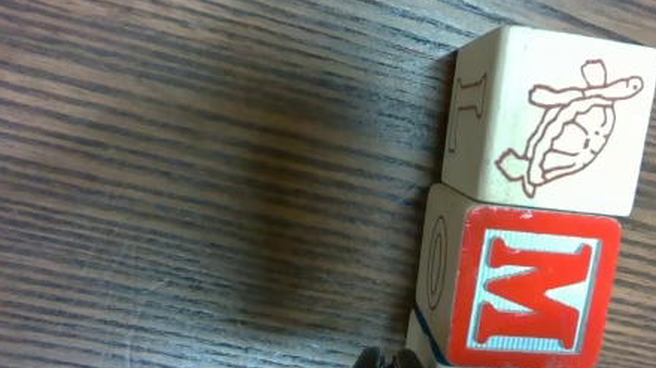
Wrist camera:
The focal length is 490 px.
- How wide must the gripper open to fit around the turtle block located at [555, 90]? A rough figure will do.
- Somewhere near 4 centimetres.
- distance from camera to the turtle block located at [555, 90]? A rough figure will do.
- Roughly 8 centimetres from the viewpoint.
